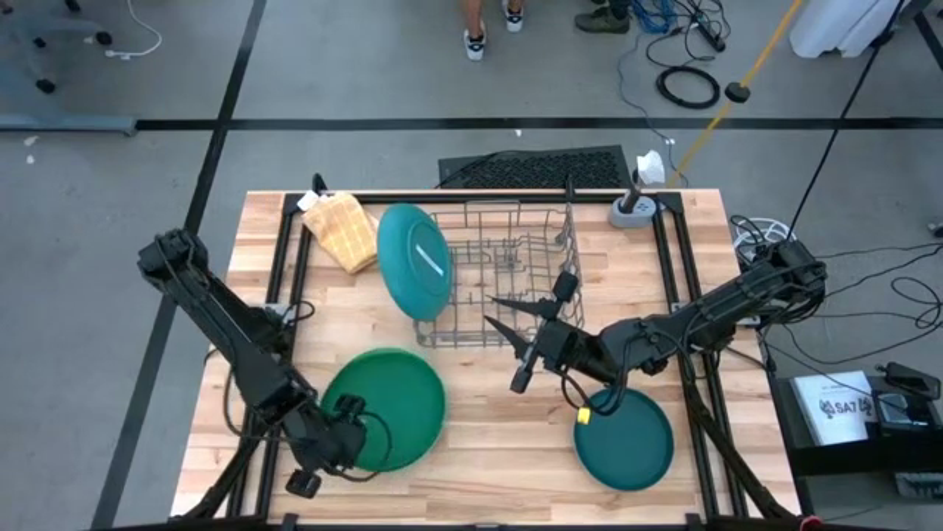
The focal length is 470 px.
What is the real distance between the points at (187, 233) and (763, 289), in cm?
83.7
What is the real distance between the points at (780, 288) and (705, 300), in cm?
9.3
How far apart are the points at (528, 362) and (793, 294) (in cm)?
38.1
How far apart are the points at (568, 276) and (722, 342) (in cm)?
44.2
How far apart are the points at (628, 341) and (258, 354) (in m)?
0.511
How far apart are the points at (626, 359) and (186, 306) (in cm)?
59.7
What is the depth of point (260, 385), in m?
0.670
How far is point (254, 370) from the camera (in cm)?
67.2
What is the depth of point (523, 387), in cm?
64.9
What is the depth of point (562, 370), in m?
0.605
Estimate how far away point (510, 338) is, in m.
0.673
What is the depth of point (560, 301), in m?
0.678
